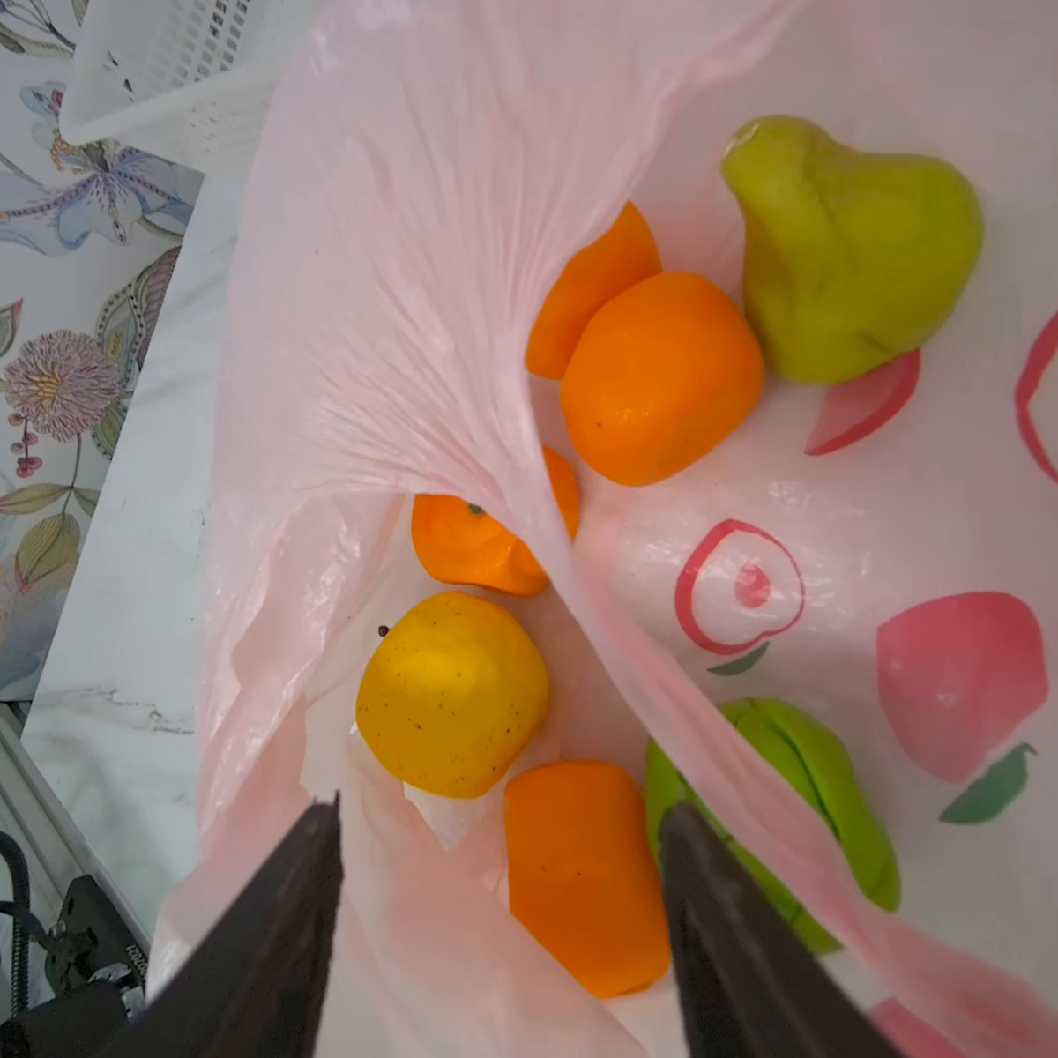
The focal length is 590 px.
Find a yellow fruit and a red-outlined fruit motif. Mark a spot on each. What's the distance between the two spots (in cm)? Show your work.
Yellow fruit: pixel (453, 699), depth ≈ 21.9 cm
Red-outlined fruit motif: pixel (741, 592), depth ≈ 23.1 cm
Difference across the image ≈ 11.7 cm
Depth difference = 23.1 − 21.9 = 1.2 cm
Total distance = √(difference across the image² + depth difference²) = √(11.7² + 1.2²) = 11.8 cm
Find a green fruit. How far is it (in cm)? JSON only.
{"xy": [864, 229], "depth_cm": 17.6}
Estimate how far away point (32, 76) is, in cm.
46.4
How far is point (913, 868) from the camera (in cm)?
19.3
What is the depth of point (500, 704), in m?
0.22
